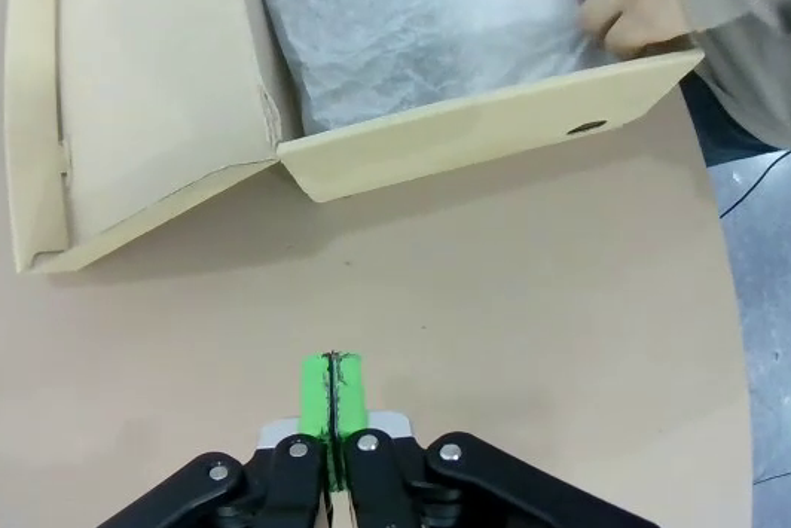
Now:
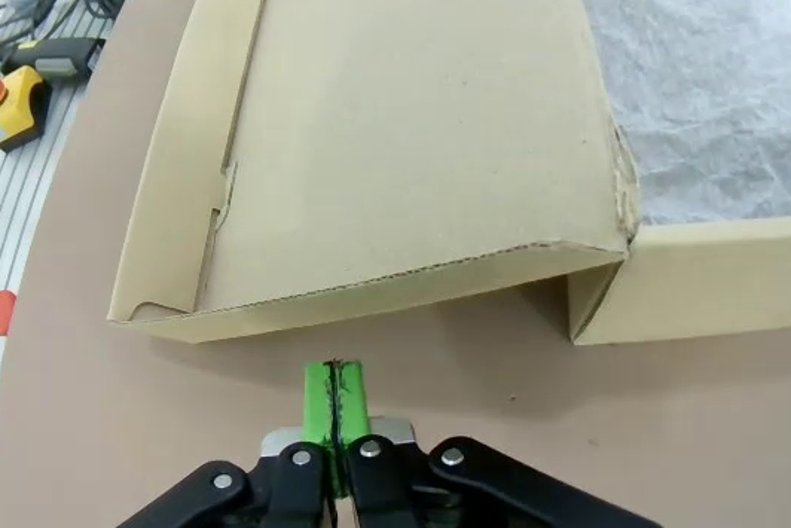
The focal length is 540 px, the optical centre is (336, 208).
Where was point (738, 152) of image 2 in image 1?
[386, 65]
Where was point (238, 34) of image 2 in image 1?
[46, 35]
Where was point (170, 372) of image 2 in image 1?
[69, 296]
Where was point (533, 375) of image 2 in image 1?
[297, 229]
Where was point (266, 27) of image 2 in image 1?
[65, 22]
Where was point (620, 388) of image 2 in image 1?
[358, 225]
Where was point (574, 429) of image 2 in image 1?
[333, 258]
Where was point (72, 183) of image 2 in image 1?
out of view
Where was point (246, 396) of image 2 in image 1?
[122, 294]
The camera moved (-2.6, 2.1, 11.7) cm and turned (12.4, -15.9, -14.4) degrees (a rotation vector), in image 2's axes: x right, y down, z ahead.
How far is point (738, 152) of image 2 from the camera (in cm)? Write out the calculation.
In image 1: (386, 65)
Lens distortion: too large to triangulate
Depth by eye ≈ 14.9 cm
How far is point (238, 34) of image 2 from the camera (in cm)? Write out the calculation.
In image 1: (46, 35)
Lens distortion: too large to triangulate
Depth by eye ≈ 32.9 cm
